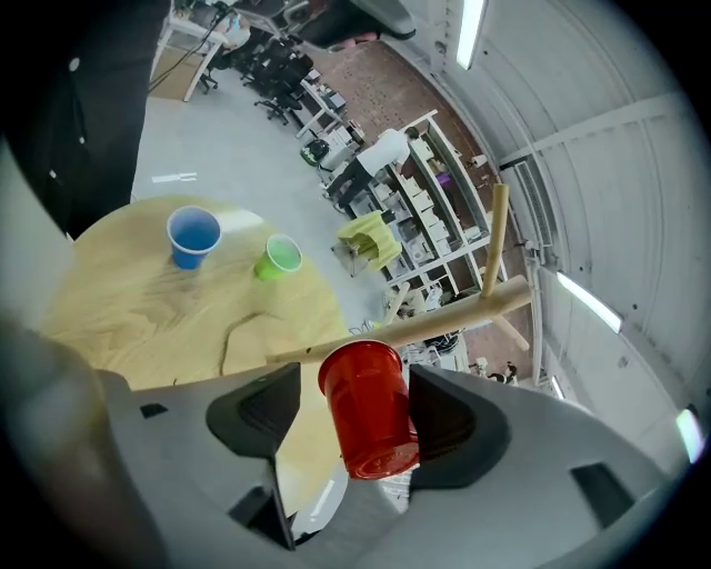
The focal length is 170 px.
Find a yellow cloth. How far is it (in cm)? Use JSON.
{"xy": [379, 240], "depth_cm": 159.7}
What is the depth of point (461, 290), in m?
3.216
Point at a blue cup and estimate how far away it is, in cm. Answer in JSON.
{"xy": [206, 230], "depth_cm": 20.1}
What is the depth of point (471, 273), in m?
2.964
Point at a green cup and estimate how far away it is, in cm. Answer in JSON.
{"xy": [284, 253], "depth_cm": 31.5}
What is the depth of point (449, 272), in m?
2.632
